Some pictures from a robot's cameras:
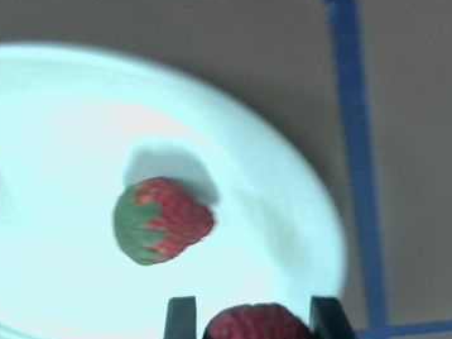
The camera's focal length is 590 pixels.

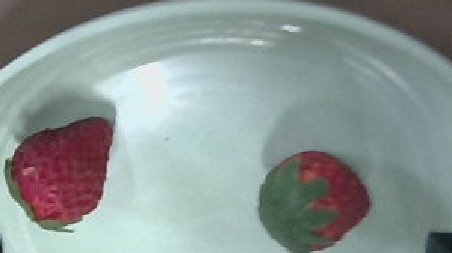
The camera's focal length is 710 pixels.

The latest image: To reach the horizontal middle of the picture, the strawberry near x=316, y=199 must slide left.
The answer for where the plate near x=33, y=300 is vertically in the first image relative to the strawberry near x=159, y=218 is down.
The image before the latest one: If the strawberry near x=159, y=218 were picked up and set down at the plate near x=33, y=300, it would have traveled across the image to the left.
